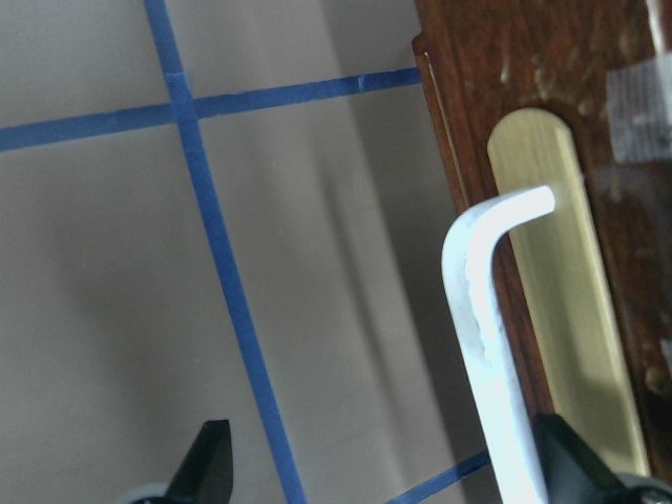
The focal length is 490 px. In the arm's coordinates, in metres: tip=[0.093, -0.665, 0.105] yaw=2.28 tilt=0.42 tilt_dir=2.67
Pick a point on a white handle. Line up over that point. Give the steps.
White handle: at (478, 316)
Going straight down, the gripper lands at: (286, 370)
Error right in the image ≈ 0.015 m
Error up in the image ≈ 0.039 m
Image right, in the arm's axes = (cos(yaw), sin(yaw)) = (cos(2.28), sin(2.28)) = (-0.651, 0.759)
Image up, in the arm's axes = (-sin(yaw), cos(yaw)) = (-0.759, -0.651)
Move = error right * image right + error up * image up = 0.015 * (-0.651, 0.759) + 0.039 * (-0.759, -0.651) = (-0.039, -0.014) m
New position = tip + move = (0.093, -0.665) + (-0.039, -0.014) = (0.054, -0.679) m
Length of the move = sqrt((-0.039)^2 + (-0.014)^2) = 0.041 m
Lined up before the move (within 0.02 m)? 0.041 >= 0.02, so no
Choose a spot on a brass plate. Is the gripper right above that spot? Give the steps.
Brass plate: at (567, 316)
Going straight down, the gripper lands at: (286, 370)
Error right in the image ≈ 0.056 m
Error up in the image ≈ 0.036 m
Image right, in the arm's axes = (cos(yaw), sin(yaw)) = (cos(2.28), sin(2.28)) = (-0.651, 0.759)
Image up, in the arm's axes = (-sin(yaw), cos(yaw)) = (-0.759, -0.651)
Move = error right * image right + error up * image up = 0.056 * (-0.651, 0.759) + 0.036 * (-0.759, -0.651) = (-0.064, 0.019) m
New position = tip + move = (0.093, -0.665) + (-0.064, 0.019) = (0.029, -0.646) m
Length of the move = sqrt((-0.064)^2 + 0.019^2) = 0.067 m
Lined up (within 0.02 m)? 0.067 >= 0.02, so no
